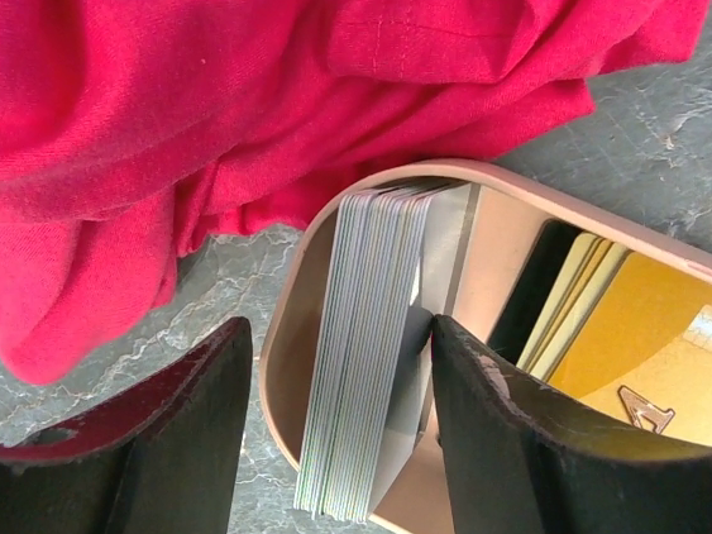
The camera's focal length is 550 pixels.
The camera's distance to point (460, 127) is greater than its distance to the bunched red cloth seen at (181, 105) by 3.1 centimeters.
Along the optical axis, the dark card seen at (536, 285) is offset behind point (387, 104) by 2.3 centimeters.
A straight line from the bunched red cloth seen at (181, 105) to the dark card seen at (536, 285) would be 11.1 centimeters long.
Point (109, 282) sits 16.2 centimeters from the camera.
